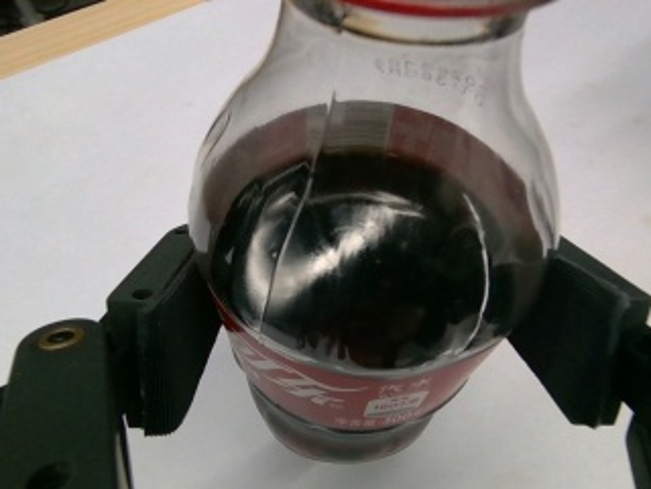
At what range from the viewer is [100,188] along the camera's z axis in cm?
25.8

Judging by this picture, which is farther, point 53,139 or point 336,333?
point 53,139

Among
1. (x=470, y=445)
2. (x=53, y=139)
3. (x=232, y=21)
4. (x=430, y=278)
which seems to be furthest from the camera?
(x=232, y=21)

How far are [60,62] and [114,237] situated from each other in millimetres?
176

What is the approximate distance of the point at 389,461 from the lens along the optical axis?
7.06 inches

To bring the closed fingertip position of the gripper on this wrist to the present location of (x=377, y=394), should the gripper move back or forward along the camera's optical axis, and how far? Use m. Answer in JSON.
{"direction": "back", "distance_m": 0.034}

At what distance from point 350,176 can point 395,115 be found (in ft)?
0.037

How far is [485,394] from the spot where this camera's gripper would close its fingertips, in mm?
117

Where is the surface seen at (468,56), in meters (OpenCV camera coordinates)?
(0.019, -0.024, 0.057)

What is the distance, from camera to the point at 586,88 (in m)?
0.308

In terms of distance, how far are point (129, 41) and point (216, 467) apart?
313 mm

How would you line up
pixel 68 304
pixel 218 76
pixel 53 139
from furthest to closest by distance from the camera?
pixel 218 76 → pixel 53 139 → pixel 68 304

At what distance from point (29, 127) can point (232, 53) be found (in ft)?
0.480

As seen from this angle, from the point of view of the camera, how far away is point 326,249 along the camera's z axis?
0.230 feet

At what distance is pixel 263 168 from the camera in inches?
2.89

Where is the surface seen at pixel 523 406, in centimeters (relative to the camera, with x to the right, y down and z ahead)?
(8.7, 7.1, 19.2)

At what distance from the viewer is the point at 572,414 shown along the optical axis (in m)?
0.085

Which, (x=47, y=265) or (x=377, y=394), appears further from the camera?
(x=47, y=265)

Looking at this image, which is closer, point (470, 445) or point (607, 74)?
point (470, 445)

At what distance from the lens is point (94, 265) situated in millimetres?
229

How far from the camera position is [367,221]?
70mm

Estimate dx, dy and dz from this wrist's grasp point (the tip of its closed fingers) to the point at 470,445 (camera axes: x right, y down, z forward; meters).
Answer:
(0.051, 0.076, 0.070)

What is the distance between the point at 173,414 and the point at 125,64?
0.317 meters

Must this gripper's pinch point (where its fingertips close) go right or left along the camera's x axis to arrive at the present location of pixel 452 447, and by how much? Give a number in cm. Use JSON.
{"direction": "right", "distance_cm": 4.3}

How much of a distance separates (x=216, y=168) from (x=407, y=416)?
0.212 ft

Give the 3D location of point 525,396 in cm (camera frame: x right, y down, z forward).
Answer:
(8.9, 6.7, 19.4)

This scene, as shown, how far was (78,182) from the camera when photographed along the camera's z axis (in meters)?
0.260
